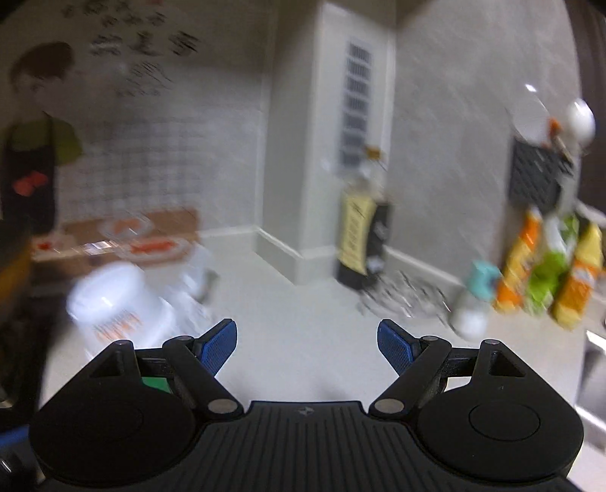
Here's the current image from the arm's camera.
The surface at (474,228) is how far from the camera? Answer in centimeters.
approximately 43.4 cm
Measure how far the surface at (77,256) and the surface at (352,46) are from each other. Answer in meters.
approximately 0.689 m
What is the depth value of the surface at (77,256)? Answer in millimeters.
approximately 439 mm
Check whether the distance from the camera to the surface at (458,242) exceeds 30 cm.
yes
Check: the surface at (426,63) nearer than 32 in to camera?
yes
